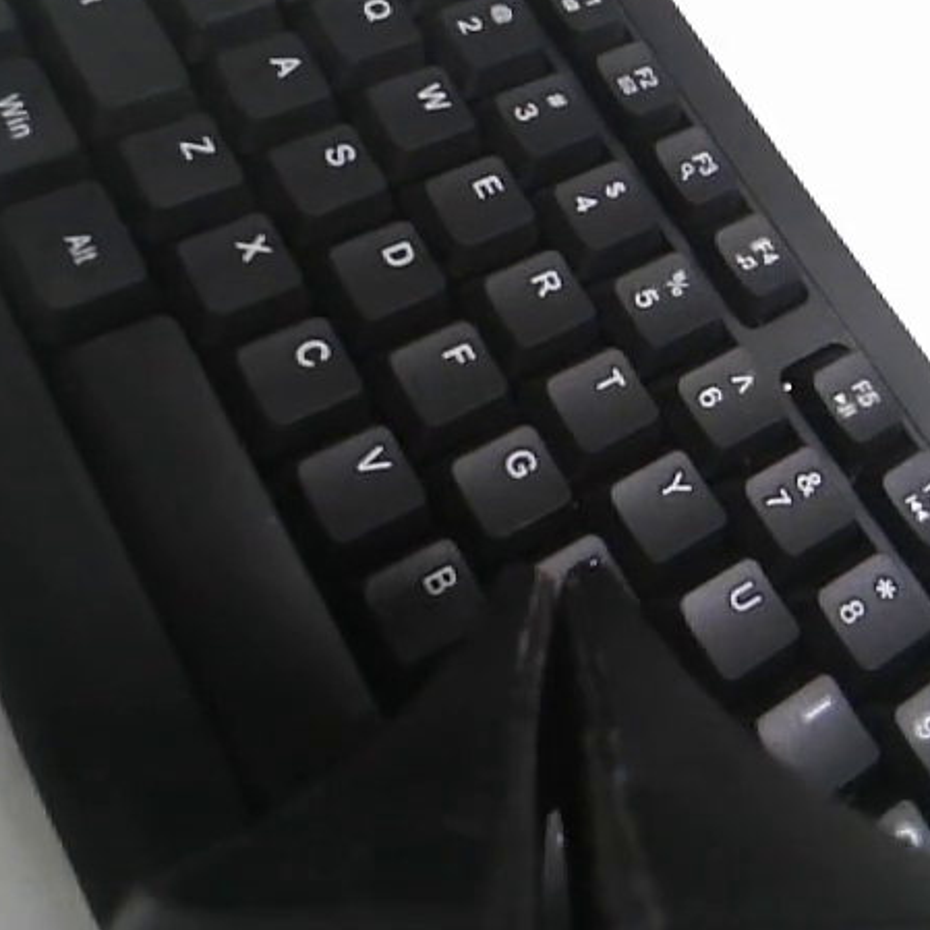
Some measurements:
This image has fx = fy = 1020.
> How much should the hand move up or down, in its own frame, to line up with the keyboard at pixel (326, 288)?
up 3.7cm
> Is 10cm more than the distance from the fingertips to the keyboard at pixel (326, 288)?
yes
